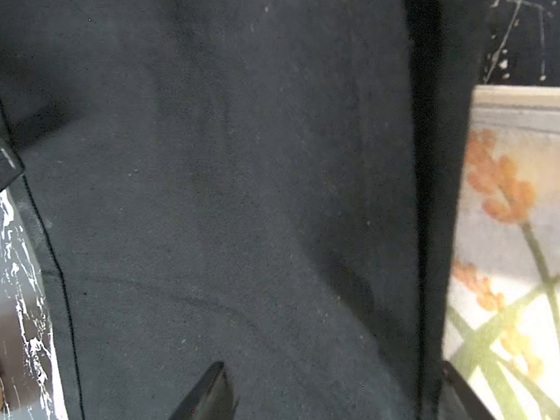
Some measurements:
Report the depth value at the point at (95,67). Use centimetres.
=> About 16.0 centimetres.
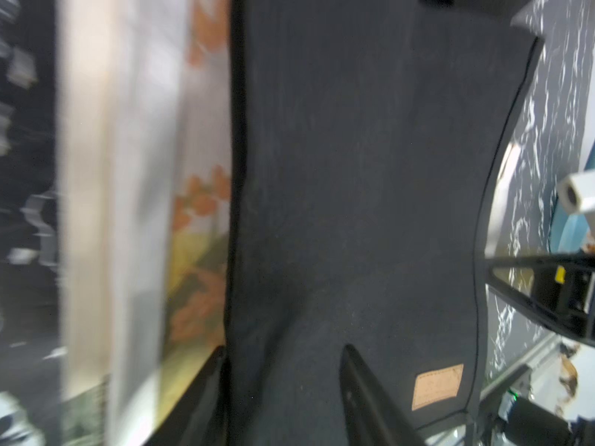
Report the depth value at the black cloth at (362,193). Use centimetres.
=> About 13.1 centimetres.
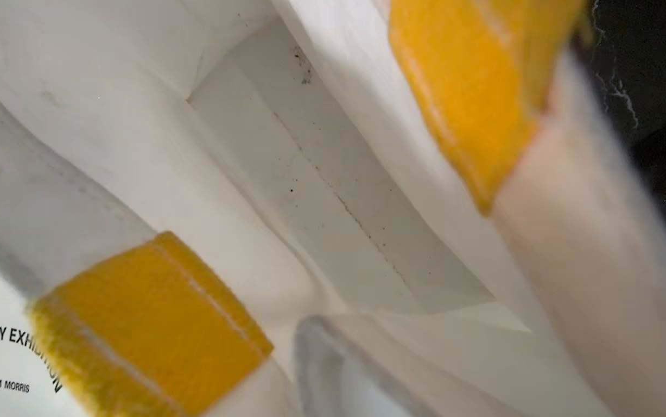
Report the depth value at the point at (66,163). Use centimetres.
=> About 11.0 centimetres.
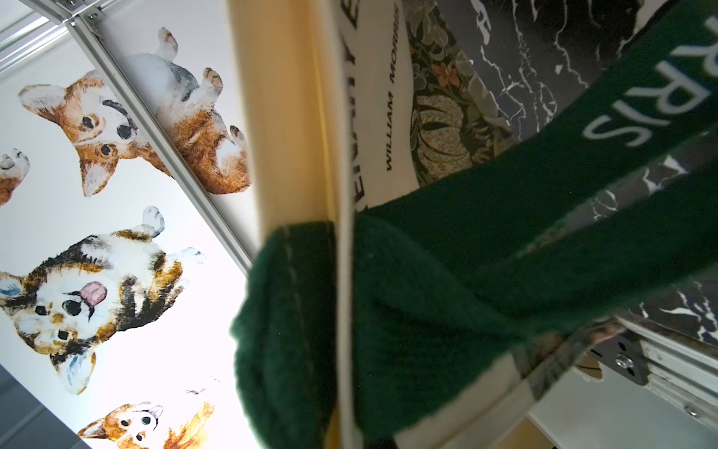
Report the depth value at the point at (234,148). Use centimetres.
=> About 53.2 centimetres.
